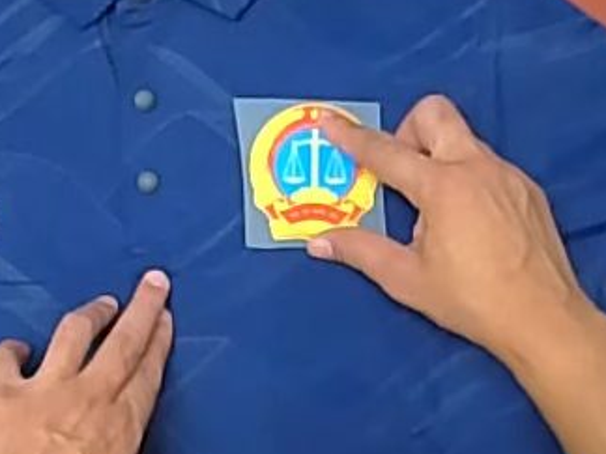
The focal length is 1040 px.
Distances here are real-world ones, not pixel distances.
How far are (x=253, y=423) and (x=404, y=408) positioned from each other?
8.9cm

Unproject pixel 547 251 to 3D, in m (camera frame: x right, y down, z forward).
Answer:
(0.123, 0.013, 0.541)

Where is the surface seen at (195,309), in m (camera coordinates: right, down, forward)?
(-0.062, 0.047, 0.593)

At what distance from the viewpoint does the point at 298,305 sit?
0.60m

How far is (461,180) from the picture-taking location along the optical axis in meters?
0.54

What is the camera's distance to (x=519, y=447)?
610mm

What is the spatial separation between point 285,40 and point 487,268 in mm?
180

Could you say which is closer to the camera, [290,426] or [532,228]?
[532,228]

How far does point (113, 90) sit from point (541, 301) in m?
0.26

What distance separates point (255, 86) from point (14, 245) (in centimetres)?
16.6

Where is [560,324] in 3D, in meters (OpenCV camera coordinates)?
(0.123, 0.047, 0.512)

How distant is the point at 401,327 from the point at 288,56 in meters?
0.17

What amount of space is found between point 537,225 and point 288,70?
166mm

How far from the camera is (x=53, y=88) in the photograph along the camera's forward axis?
585 millimetres

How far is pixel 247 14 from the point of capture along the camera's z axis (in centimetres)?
59.7

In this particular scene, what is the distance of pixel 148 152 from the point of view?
59.4cm

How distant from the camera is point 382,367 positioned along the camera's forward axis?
61.1cm

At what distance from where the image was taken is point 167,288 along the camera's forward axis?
1.933 feet

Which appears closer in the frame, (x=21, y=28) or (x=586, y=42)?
(x=21, y=28)

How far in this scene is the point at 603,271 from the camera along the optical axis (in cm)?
63.3
